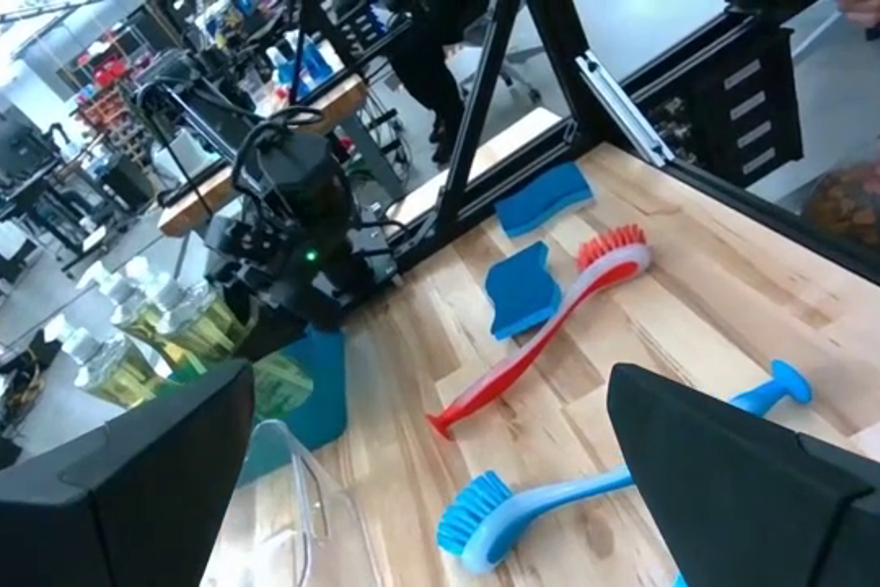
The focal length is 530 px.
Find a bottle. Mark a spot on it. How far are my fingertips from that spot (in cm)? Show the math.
Where the fingertips would meet: pixel (444, 391), depth: about 11.0 cm
Bottle: pixel (118, 377), depth: about 52.2 cm
Ahead = object depth - fingertip depth = 52.2 - 11.0 = 41.2 cm
Right of the fingertips: about -28.6 cm
Down from the fingertips: about 5.9 cm
Straight-line distance = sqrt(ahead^2 + right^2 + down^2) = sqrt(41.2^2 + (-28.6)^2 + 5.9^2) = 50.5 cm
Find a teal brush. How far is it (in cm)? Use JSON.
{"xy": [491, 514], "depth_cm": 37.4}
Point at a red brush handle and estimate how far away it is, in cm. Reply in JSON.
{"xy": [476, 400], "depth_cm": 47.2}
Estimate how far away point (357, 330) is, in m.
0.686
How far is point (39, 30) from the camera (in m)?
4.672
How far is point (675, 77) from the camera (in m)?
0.650
